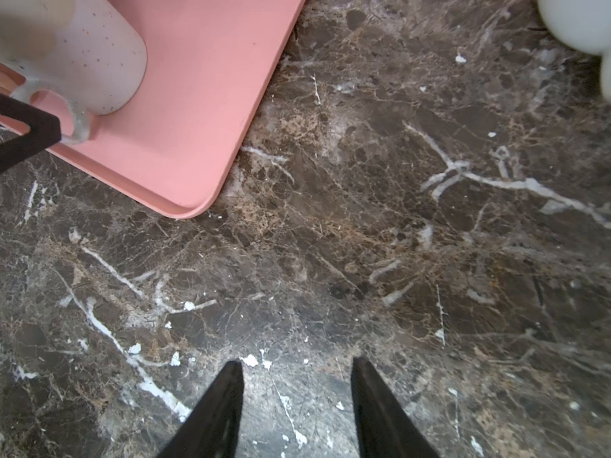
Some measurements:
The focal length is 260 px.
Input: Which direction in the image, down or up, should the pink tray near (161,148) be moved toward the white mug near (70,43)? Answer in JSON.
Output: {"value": "up"}
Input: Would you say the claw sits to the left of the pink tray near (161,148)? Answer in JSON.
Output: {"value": false}
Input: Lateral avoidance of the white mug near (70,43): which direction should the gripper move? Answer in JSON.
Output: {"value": "right"}
